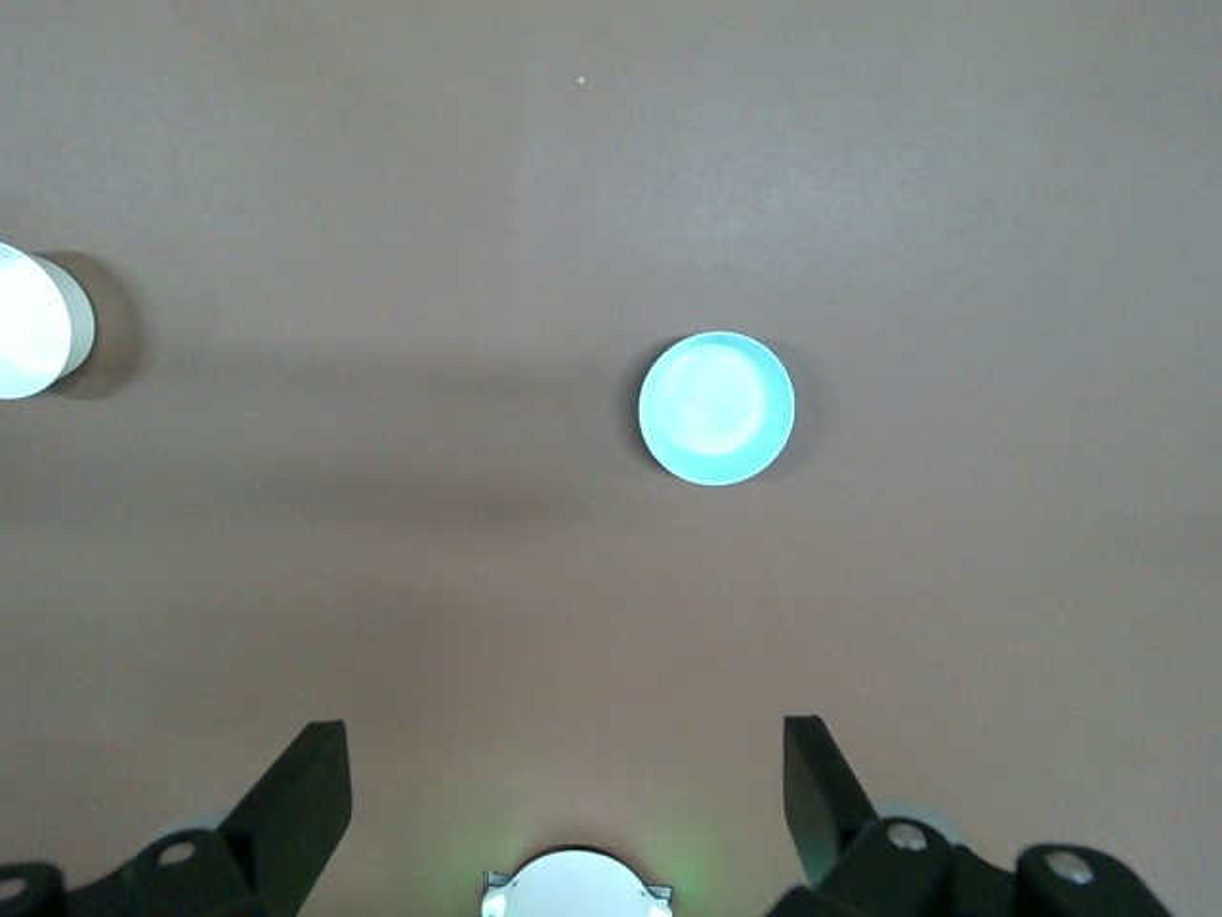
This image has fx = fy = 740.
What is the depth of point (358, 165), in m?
0.569
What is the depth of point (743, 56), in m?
0.543
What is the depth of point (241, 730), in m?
0.697
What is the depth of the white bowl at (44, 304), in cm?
56.1
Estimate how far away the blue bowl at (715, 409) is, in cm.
57.8
